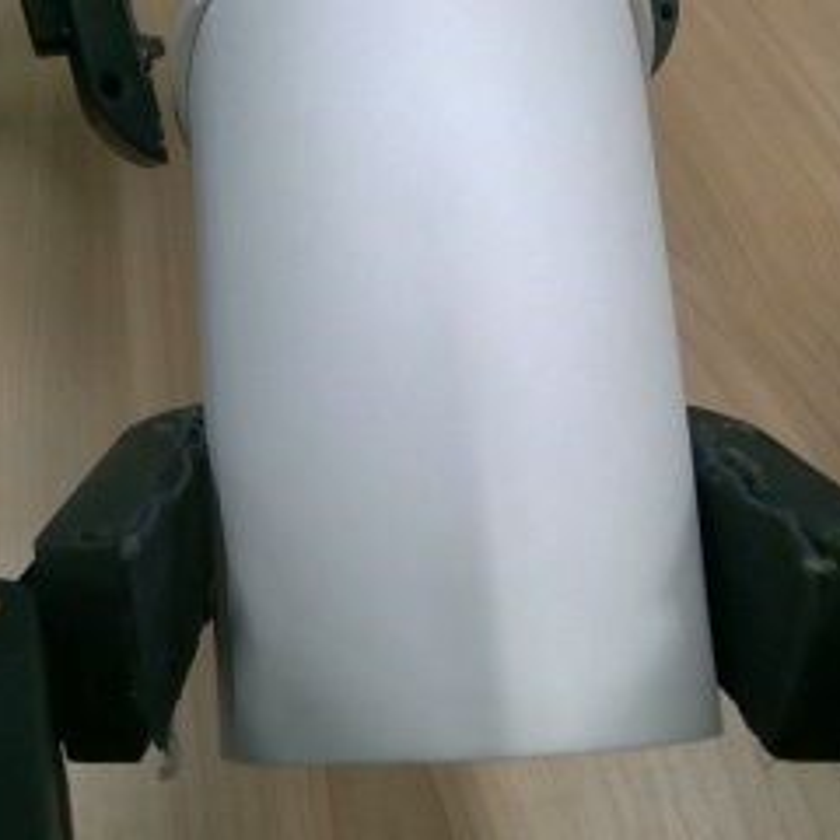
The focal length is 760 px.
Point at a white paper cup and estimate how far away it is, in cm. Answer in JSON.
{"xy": [446, 383], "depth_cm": 7.4}
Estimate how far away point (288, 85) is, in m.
0.082
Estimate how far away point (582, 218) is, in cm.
8.0
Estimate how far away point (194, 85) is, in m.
0.097
